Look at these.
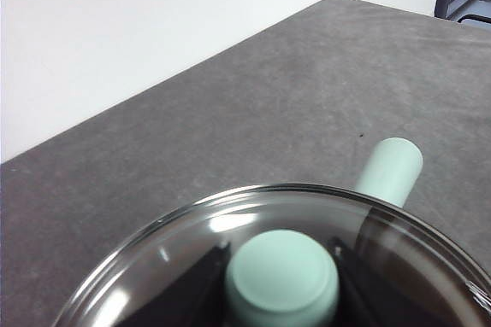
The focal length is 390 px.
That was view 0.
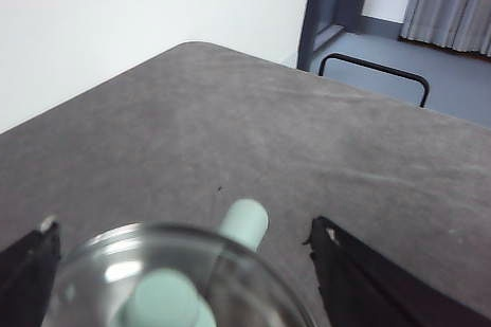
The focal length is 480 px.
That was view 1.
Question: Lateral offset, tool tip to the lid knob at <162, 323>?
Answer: That's 1.1 cm left.

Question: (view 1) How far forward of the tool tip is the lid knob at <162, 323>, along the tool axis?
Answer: Something like 5.1 cm.

